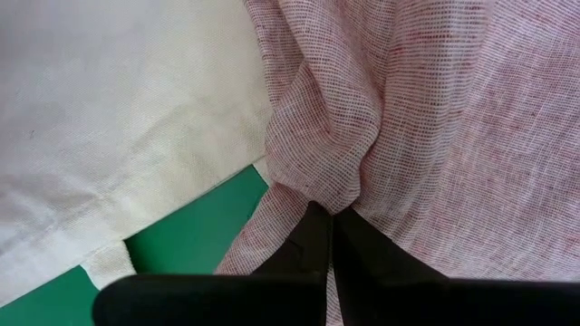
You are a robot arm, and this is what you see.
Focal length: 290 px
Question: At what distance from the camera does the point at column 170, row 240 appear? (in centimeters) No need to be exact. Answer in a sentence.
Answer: The depth at the point at column 170, row 240 is 16 cm.

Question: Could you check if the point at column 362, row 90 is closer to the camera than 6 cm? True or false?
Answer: false

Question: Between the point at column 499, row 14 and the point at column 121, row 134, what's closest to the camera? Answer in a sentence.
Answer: Between the point at column 499, row 14 and the point at column 121, row 134, the lens is nearest to the point at column 499, row 14.

